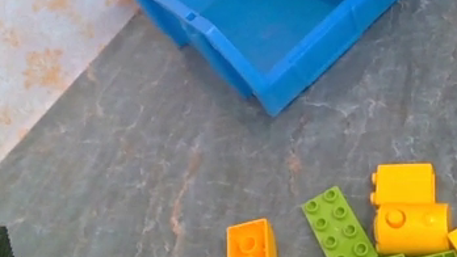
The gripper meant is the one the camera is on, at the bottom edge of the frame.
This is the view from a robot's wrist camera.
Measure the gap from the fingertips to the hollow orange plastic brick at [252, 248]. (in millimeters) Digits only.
295

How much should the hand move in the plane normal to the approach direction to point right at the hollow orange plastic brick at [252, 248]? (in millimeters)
left: 7 / down: 212

